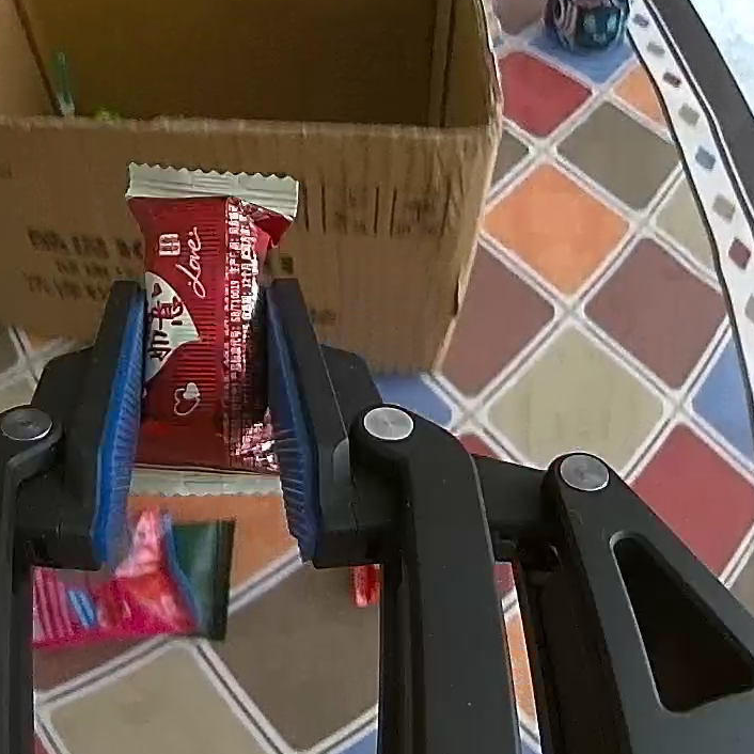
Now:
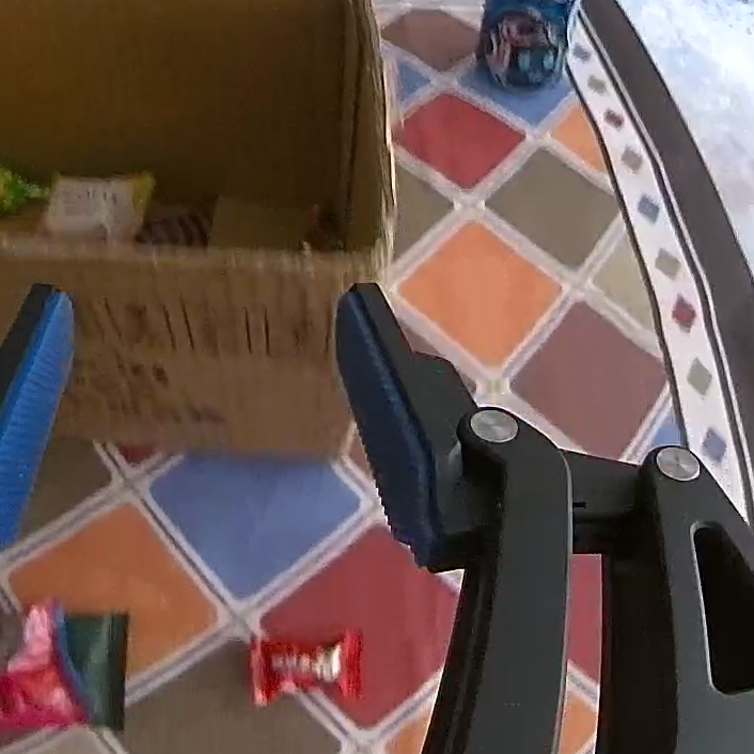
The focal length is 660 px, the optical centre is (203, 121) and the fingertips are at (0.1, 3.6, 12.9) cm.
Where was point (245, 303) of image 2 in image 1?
[377, 178]
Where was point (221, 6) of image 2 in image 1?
out of view
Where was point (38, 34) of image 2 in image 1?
out of view
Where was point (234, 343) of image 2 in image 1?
[362, 222]
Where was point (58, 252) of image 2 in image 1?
[213, 125]
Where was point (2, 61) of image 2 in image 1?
[116, 1]
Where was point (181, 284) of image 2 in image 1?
[322, 156]
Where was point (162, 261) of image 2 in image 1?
[308, 132]
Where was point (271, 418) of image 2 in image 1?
[388, 305]
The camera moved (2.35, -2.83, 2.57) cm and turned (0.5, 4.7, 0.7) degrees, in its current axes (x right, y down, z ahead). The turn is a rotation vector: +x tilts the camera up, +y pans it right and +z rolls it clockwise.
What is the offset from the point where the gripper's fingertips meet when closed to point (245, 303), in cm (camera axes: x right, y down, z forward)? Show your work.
Same point in image 1: (377, 178)
Lens distortion: small
With the camera's turn undone = (377, 178) rotated by (-0.5, -4.7, -0.7) degrees = (321, 181)
Parallax in y = 181 - 303 = -122 px
Pixels from centre = 181 - 121 = 60 px
Depth = (focal length × move down - pixels from centre × move ahead) / parallax = (660 × (-2.83) - 60 × 2.57) / (-122) = (-1867.8 - 154.2) / (-122) = -2022 / (-122) = 16.6 cm
Right of the camera = (x - centre x) × depth / focal length = (245 - 203) × 16.6 / 660 = 1.1 cm
Down from the camera = (y - centre y) × depth / focal length = (303 - 121) × 16.6 / 660 = 4.6 cm
Offset = (right, down, depth) - fingertips = (1.1, 4.6, 16.6) - (0.1, 3.6, 12.9) = (1.0, 1.0, 3.7) cm
Is that point where the fingertips would close? no
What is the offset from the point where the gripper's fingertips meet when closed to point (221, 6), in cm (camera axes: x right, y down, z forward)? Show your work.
Same point in image 1: out of view, so can't triangulate
Depth by eye ≈ 26.7 cm
Right of the camera = (x - centre x) × depth / focal length = (221 - 203) × 26.7 / 660 = 0.7 cm
Down from the camera = (y - centre y) × depth / focal length = (6 - 121) × 26.7 / 660 = -4.7 cm
Offset = (right, down, depth) - fingertips = (0.7, -4.7, 26.7) - (0.1, 3.6, 12.9) = (0.6, -8.3, 13.8) cm
Is that point where the fingertips would close? no
